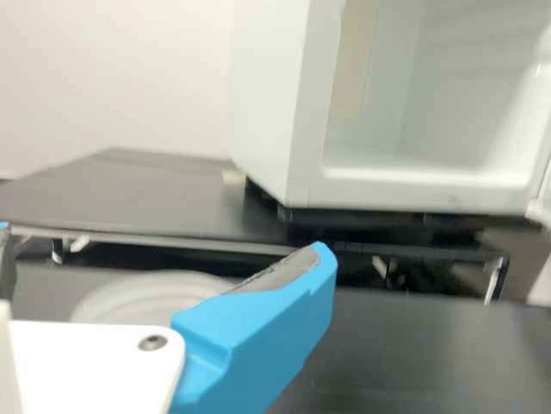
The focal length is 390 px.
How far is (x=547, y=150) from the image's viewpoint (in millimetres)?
424

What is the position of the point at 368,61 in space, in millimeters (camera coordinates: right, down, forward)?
(159, -245, 662)

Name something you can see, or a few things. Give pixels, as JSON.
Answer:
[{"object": "blurred dish", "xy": [142, 294]}]

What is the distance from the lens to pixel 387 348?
0.227 meters

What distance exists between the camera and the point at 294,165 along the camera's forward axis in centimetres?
36.3

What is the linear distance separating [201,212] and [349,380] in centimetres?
29.9

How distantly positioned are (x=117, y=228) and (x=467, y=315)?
30.9cm

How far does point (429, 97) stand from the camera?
2.056 ft

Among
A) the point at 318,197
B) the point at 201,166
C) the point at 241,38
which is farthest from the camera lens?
the point at 201,166

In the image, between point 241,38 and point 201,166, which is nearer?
point 241,38

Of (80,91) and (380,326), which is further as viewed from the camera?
(80,91)

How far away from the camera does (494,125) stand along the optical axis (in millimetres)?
485

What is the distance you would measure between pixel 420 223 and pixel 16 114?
89.7 cm

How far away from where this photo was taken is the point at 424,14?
641 mm

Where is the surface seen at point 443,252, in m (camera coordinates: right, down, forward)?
(0.179, 0.049, 0.415)

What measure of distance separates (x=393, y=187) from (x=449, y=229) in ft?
0.280

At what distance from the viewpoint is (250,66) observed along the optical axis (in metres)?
0.486

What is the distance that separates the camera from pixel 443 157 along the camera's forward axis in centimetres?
58.5
